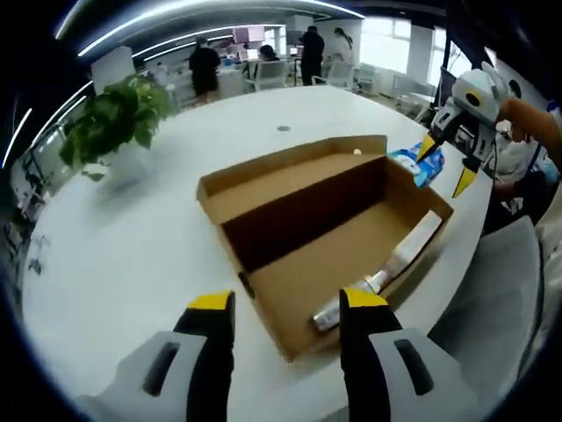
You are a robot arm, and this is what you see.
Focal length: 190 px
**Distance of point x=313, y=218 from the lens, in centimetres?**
That's 26.9 centimetres.

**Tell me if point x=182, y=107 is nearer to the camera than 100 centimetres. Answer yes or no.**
no

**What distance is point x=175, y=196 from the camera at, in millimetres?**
About 346 millimetres.

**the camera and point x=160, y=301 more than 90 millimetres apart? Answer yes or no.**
yes

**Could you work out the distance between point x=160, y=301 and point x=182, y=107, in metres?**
Best guess: 3.098 metres.

